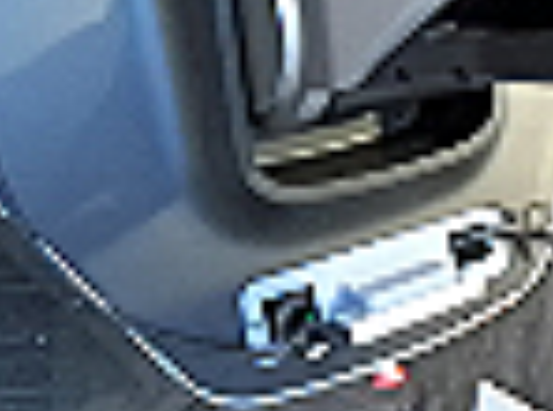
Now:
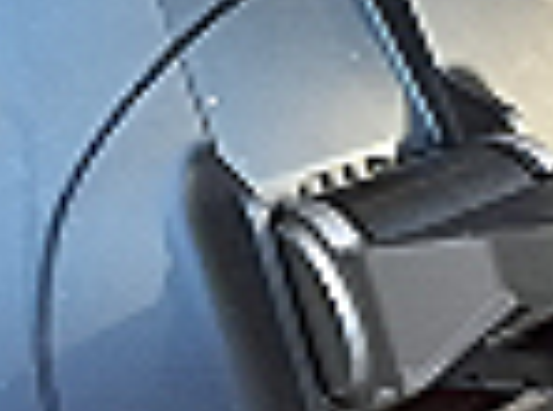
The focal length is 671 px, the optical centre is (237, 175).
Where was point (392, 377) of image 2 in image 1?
[322, 78]
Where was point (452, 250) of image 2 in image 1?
out of view
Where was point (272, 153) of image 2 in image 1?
out of view
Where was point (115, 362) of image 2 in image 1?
[42, 44]
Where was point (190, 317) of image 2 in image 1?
[125, 15]
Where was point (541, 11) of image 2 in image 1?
out of view
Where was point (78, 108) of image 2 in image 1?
out of view
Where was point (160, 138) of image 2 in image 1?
out of view
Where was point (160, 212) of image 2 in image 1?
out of view
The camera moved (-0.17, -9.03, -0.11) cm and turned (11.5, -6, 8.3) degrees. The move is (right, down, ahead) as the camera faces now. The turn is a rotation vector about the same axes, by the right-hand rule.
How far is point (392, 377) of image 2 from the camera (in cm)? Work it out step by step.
Same point in image 1: (322, 78)
Lens distortion: small
With the camera's turn undone = (322, 78) rotated by (-11.5, 6, -8.3) degrees = (388, 196)
Disparity in y = 196 - 377 = -181 px
Pixels from centre = 196 - 175 = 21 px
Depth = (focal length * move down - pixels from centre * move ahead) / disparity = (671 * (-9.03) - 21 * (-0.11)) / (-181) = (-6059.13 - (-2.31)) / (-181) = -6056.82 / (-181) = 33.5 cm
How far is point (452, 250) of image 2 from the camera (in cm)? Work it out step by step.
Same point in image 1: out of view, so can't triangulate
Depth: about 28.2 cm
